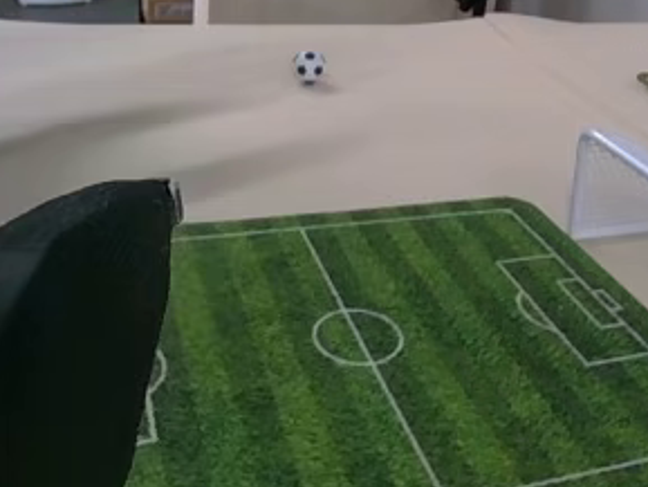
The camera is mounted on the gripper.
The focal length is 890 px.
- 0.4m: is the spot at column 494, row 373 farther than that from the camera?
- no
